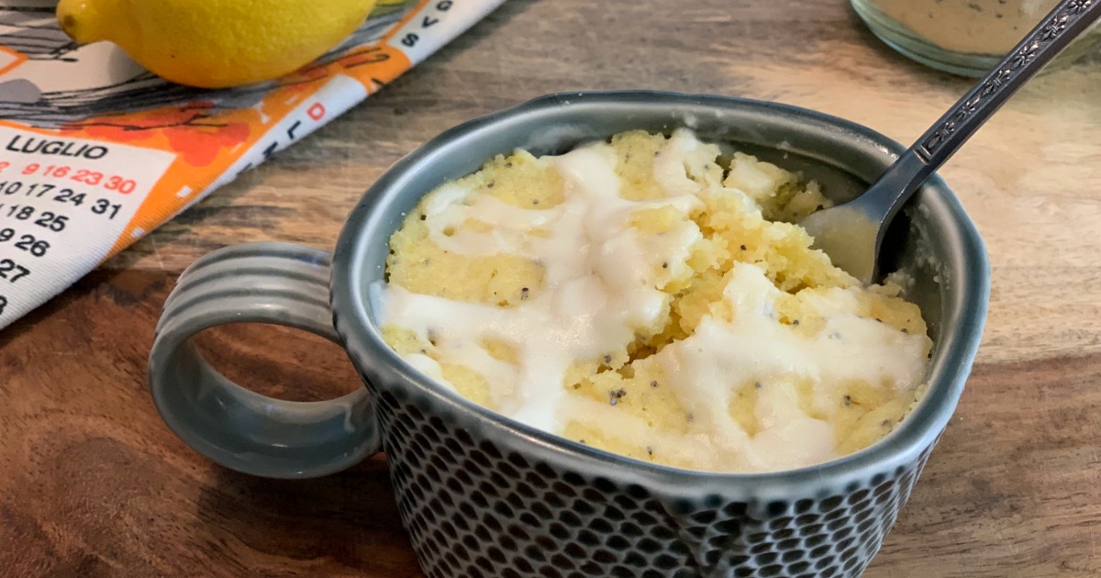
The estimate for the length of the mug cake seen at (653,305) is 9.7 centimeters.
The mug handle seen at (235,405) has a depth from the camera of 25.6 centimeters.
